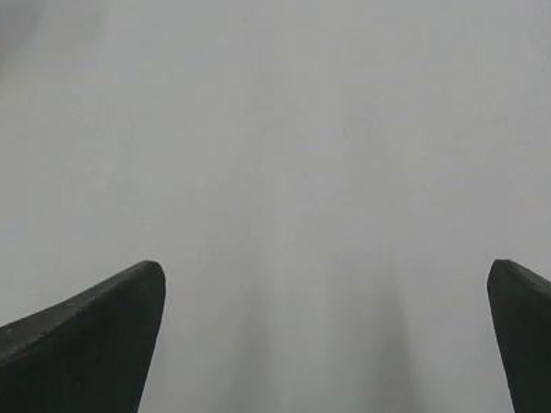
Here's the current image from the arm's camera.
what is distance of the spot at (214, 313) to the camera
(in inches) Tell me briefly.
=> The range from the camera to the spot at (214, 313) is 9.1 in.
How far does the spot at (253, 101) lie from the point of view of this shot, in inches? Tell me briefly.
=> Seen from the camera, the spot at (253, 101) lies at a depth of 11.6 in.
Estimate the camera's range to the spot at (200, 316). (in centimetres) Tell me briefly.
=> Looking through the camera, the spot at (200, 316) is about 23.2 cm away.
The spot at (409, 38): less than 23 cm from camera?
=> no
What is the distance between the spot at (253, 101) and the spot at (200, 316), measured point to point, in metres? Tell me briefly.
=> The spot at (253, 101) and the spot at (200, 316) sit about 0.120 m from each other.
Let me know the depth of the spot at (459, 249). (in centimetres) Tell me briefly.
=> The camera is separated from the spot at (459, 249) by 24.0 cm.
